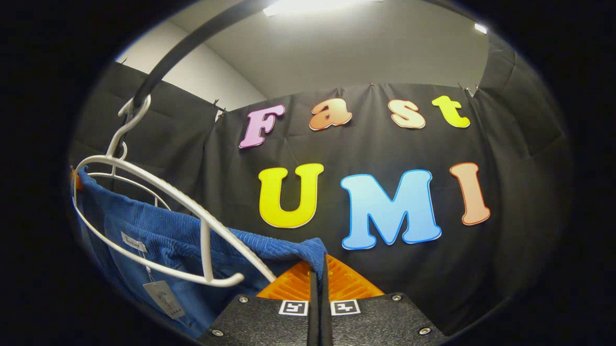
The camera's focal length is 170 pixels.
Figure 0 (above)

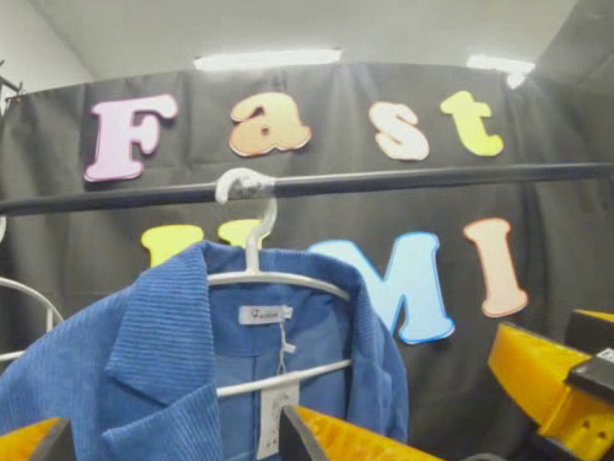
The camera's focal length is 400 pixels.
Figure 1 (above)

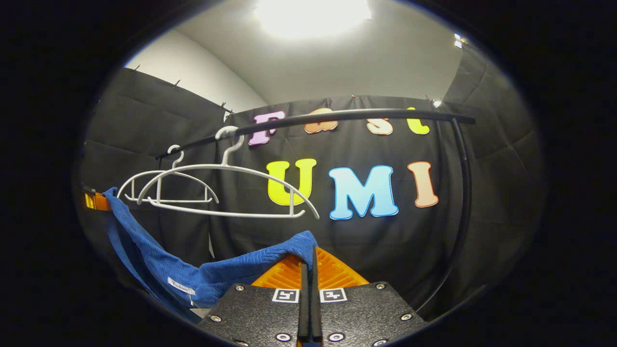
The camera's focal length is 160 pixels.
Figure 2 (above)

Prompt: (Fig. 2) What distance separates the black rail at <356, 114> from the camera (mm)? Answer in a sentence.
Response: I'd say 213 mm.

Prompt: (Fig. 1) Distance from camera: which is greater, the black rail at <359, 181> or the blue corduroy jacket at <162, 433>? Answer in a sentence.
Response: My answer is the black rail.

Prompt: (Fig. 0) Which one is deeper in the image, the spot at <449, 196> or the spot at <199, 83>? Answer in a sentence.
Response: The spot at <199, 83> is farther.

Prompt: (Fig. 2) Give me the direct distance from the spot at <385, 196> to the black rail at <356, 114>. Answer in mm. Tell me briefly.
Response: Approximately 634 mm.

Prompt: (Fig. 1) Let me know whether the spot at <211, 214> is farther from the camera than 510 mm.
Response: yes

